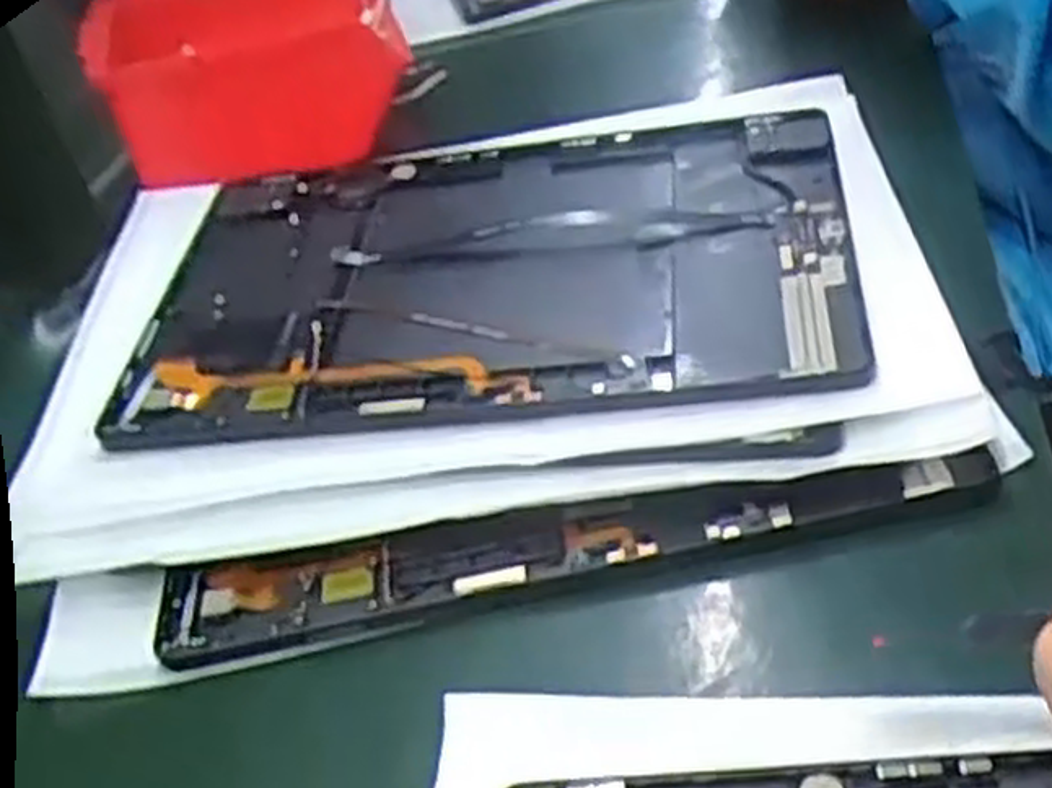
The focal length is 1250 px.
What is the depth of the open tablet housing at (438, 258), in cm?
42.9
